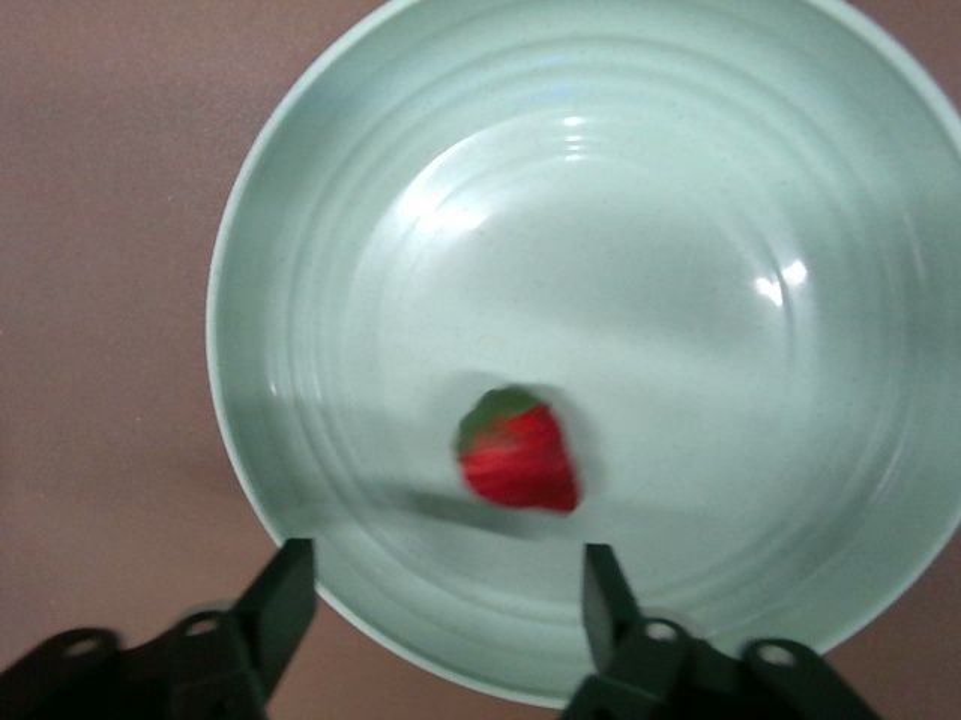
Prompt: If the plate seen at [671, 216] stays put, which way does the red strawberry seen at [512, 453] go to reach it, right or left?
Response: right

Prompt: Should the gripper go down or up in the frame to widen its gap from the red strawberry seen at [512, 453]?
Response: down

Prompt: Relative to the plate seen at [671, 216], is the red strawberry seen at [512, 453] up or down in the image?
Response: down

